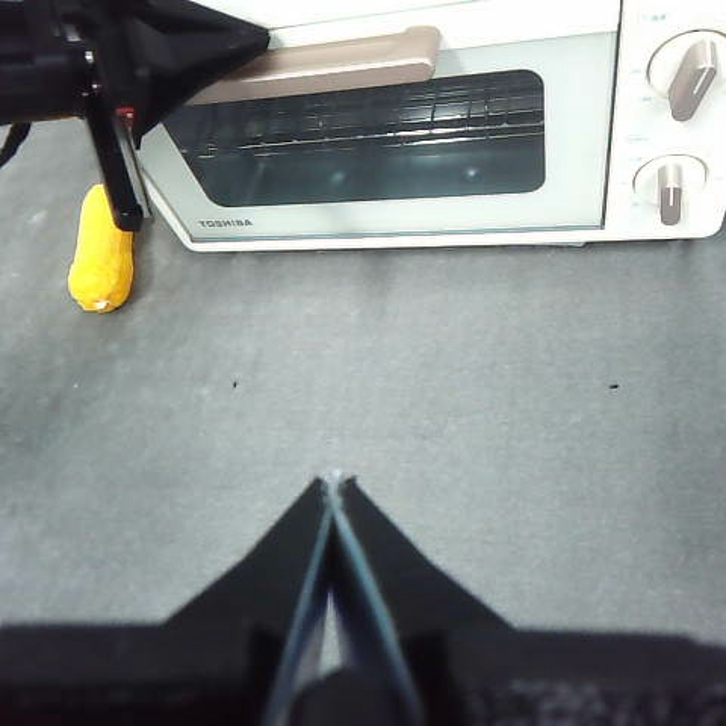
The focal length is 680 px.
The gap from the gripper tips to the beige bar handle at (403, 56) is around 25.0 centimeters.
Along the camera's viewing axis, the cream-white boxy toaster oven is 37.0 centimeters out.
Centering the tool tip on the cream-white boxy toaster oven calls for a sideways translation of 15.6 centimeters right.
